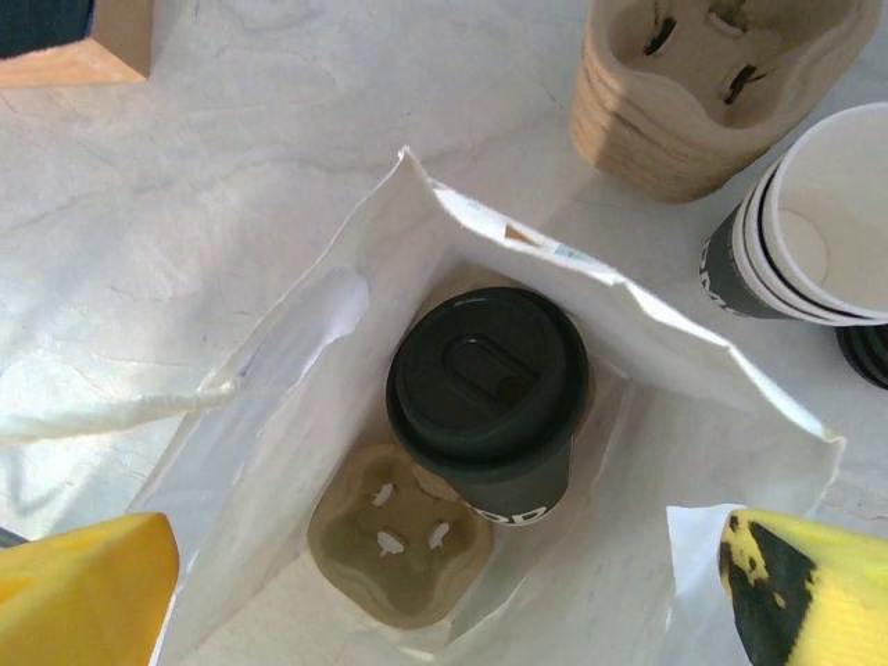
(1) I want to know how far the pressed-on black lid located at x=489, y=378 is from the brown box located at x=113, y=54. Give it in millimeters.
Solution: Roughly 384 mm
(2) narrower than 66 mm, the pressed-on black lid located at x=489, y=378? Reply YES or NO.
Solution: NO
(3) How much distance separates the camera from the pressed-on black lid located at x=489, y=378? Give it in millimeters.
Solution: Roughly 225 mm
